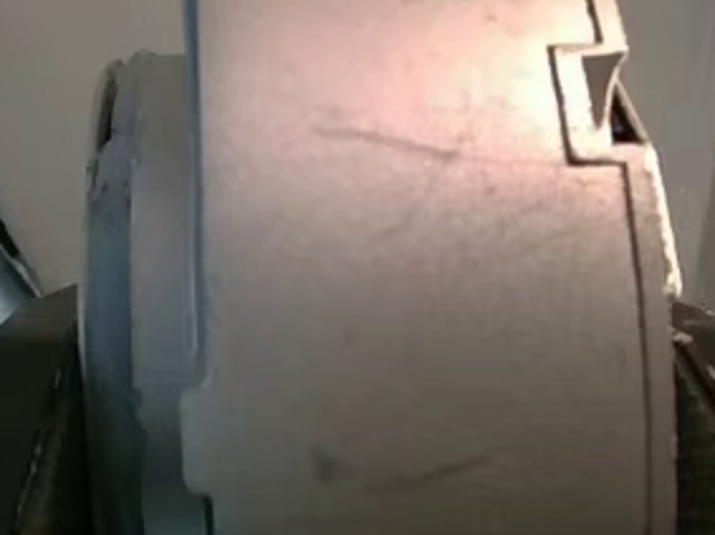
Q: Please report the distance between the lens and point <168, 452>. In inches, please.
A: The depth is 3 inches.
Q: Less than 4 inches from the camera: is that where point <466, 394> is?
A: yes
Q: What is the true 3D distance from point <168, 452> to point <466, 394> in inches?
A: Estimated: 1 inch.
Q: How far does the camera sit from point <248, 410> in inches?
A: Maybe 3 inches.
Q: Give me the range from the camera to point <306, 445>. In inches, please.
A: I'd estimate 3 inches.
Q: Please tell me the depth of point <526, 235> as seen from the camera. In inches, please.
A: Its depth is about 3 inches.
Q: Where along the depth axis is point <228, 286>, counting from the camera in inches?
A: Roughly 3 inches from the viewpoint.
